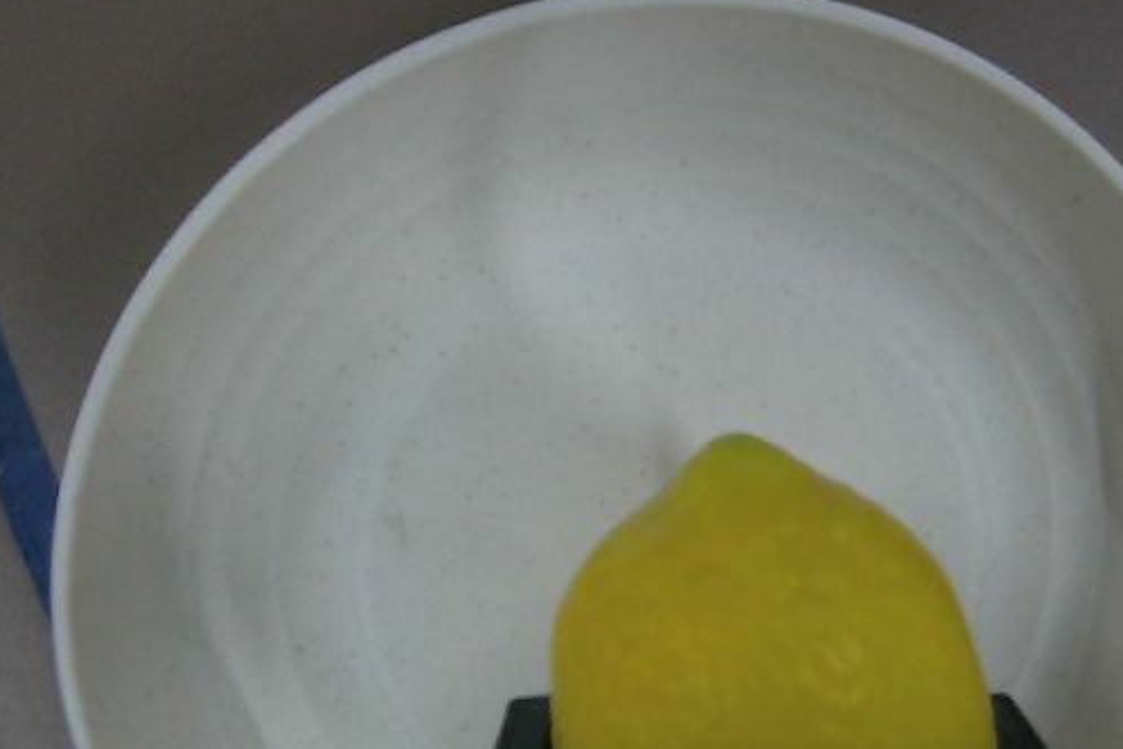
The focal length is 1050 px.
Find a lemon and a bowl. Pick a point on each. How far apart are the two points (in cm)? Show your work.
Lemon: pixel (774, 741), depth ≈ 12.2 cm
Bowl: pixel (594, 233), depth ≈ 17.9 cm
Gap in the image plane ≈ 7.1 cm
Depth gap = 17.9 - 12.2 = 5.7 cm
Straight-line distance = √(gap in the image plane² + depth gap²) = √(7.1² + 5.7²) = 9.1 cm
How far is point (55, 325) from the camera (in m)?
0.17
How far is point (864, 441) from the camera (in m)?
0.19
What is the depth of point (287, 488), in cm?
17.8
